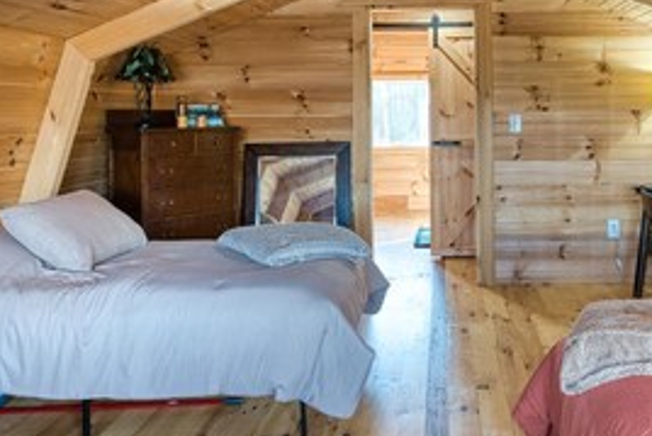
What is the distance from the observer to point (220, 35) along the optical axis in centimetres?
457

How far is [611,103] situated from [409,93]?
11.9 feet

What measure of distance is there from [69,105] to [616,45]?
350cm

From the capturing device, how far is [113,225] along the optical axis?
335 cm

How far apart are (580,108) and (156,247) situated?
9.56ft

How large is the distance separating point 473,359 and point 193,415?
1.36 m

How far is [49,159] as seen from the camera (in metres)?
3.65

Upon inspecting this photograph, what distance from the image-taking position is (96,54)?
358cm

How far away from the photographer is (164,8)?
11.6ft

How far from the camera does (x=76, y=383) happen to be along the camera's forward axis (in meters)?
2.66

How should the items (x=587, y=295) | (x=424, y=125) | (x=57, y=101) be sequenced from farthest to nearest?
(x=424, y=125), (x=587, y=295), (x=57, y=101)

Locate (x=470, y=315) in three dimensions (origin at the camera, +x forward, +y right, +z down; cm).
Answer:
(402, 94, 59)

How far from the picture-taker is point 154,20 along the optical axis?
3.53 m

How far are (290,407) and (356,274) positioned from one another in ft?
2.08

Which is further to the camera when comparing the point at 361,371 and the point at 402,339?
the point at 402,339

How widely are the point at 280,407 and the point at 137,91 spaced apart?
2593mm

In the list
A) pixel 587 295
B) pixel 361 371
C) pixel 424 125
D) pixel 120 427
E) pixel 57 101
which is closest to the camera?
pixel 361 371

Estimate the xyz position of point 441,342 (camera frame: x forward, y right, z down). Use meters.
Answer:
(3.63, 0.68, 0.67)

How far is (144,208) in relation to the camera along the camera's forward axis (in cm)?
410

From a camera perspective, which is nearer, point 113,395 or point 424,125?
point 113,395

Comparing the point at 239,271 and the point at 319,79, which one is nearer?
the point at 239,271

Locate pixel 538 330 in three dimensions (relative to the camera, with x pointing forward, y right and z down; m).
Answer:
(3.67, 1.26, 0.64)

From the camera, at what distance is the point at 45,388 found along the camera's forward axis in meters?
2.68
